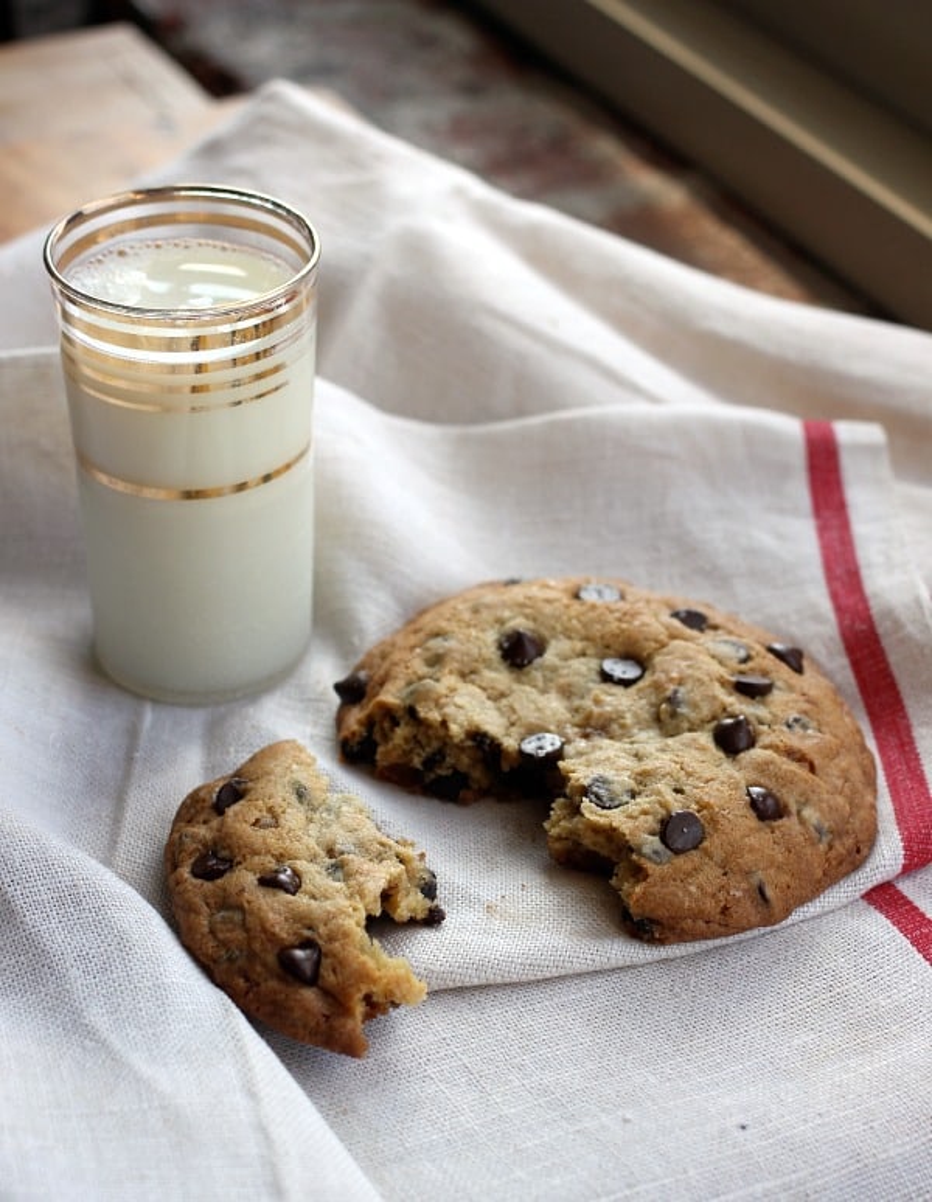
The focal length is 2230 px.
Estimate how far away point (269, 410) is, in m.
0.513
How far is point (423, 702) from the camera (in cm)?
52.1
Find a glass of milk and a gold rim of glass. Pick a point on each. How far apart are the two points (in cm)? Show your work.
Glass of milk: at (193, 432), depth ≈ 50.6 cm
Gold rim of glass: at (179, 218), depth ≈ 53.6 cm
Gap across the image ≈ 5.4 cm
Depth gap = 53.6 − 50.6 = 3.0 cm
Total distance = √(gap across the image² + depth gap²) = √(5.4² + 3.0²) = 6.2 cm
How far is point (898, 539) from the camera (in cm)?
59.4
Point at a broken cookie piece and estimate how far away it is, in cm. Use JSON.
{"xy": [629, 741], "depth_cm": 51.3}
